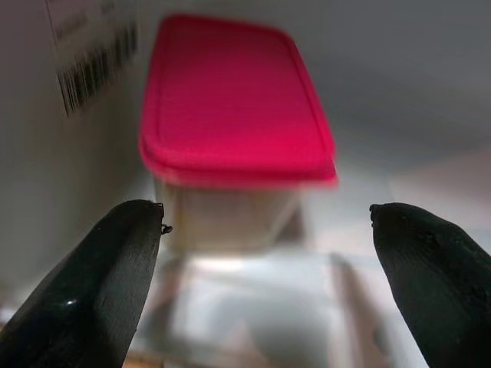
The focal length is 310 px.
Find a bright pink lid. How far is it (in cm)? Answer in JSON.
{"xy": [232, 116], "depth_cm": 9.9}
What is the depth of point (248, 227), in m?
0.146
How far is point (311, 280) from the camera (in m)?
0.138
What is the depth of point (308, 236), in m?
0.152
